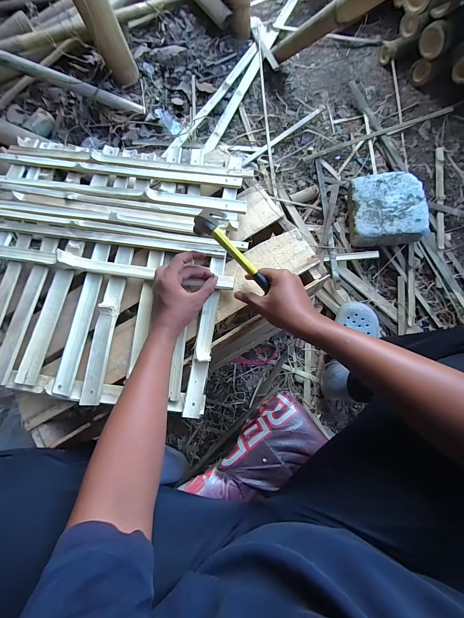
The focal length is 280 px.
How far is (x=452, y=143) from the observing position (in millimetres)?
945

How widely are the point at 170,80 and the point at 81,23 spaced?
1.012 ft

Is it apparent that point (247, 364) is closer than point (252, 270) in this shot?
No

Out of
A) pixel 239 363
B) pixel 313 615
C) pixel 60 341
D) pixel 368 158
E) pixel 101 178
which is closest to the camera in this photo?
pixel 313 615

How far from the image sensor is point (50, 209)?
21.35 inches

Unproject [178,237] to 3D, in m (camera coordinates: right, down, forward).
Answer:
(-0.100, -0.134, 0.523)

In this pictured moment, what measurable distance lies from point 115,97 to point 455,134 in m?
1.175

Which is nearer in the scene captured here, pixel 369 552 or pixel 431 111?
pixel 369 552

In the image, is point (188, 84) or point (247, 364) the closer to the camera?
point (247, 364)

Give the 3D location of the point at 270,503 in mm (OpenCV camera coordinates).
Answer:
(60, 305, 438)

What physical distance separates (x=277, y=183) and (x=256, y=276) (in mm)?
612

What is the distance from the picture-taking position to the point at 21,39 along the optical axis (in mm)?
901

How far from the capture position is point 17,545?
0.347m

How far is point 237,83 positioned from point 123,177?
0.733m

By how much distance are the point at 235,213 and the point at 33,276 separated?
39.4cm

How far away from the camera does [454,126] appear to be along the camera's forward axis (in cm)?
97.1

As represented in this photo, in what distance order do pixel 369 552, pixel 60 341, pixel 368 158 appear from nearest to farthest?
pixel 369 552 → pixel 60 341 → pixel 368 158

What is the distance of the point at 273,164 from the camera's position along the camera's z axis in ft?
3.092

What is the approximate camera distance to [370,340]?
1.160 ft

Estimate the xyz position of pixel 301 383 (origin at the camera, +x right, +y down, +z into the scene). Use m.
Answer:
(0.199, 0.214, 0.803)

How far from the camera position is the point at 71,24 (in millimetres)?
918

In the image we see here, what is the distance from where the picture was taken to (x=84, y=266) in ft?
1.659

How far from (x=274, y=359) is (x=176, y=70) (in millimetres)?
1097
